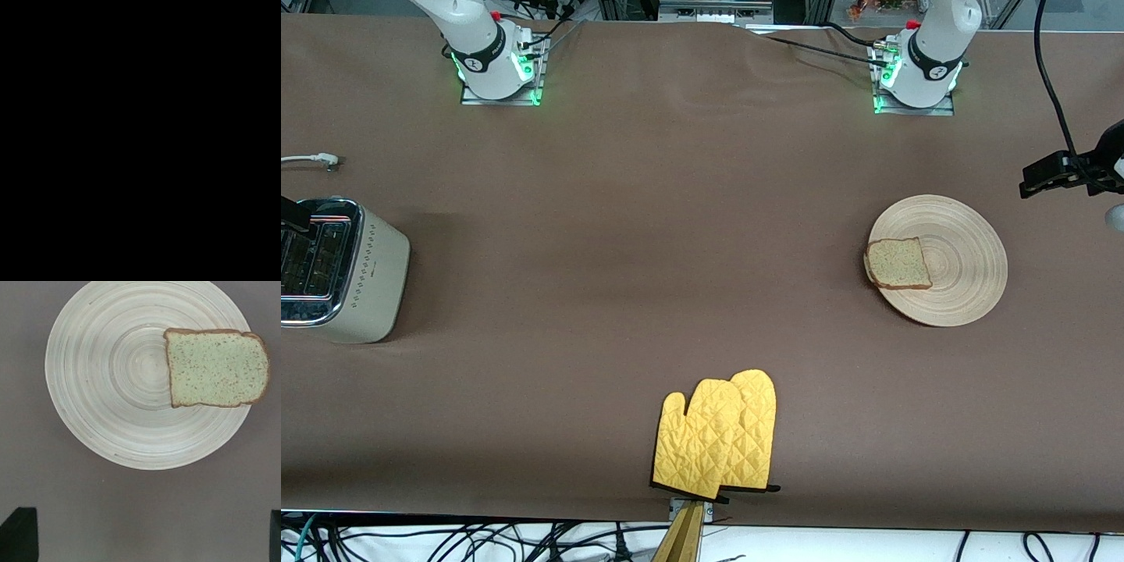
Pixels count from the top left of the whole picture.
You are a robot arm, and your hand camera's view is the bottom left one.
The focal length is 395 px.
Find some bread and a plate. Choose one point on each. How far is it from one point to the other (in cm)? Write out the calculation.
Bread: at (216, 367), depth: about 54.2 cm
Plate: at (106, 385), depth: about 58.3 cm
Offset across the image: about 16.0 cm
Depth offset = 58.3 - 54.2 = 4.1 cm
Straight-line distance = sqrt(offset across the image^2 + depth offset^2) = sqrt(16.0^2 + 4.1^2) = 16.5 cm
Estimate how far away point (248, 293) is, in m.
0.56
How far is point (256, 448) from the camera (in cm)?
62.8
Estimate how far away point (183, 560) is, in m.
0.69
